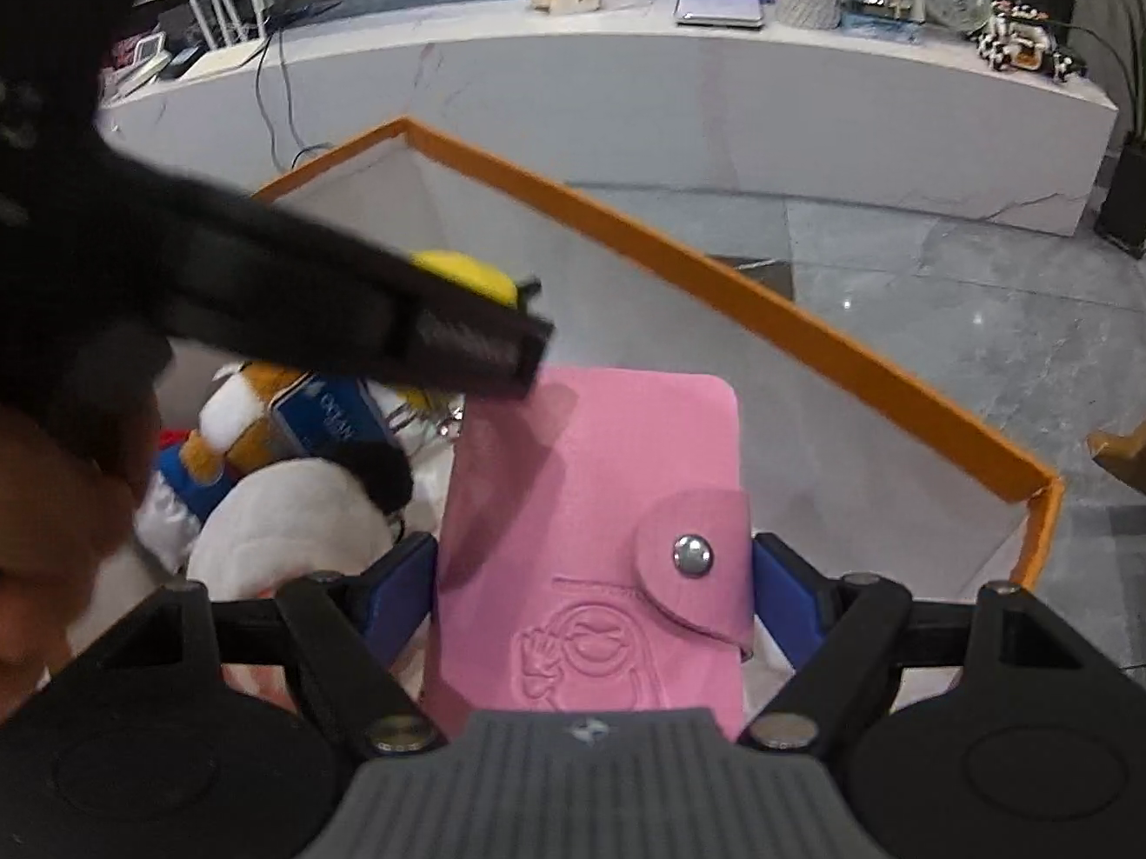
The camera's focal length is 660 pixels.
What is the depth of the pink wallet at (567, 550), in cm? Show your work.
Physical span ≈ 6.3 cm
Opposite edges: (439, 550), (750, 550)
Span in pixels = 750 − 439 = 311 px
Depth = focal length × physical span / span in pixels = 660 × 6.3 / 311 = 13.4 cm
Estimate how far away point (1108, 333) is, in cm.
84.8
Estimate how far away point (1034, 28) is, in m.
0.828
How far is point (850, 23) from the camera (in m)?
0.924
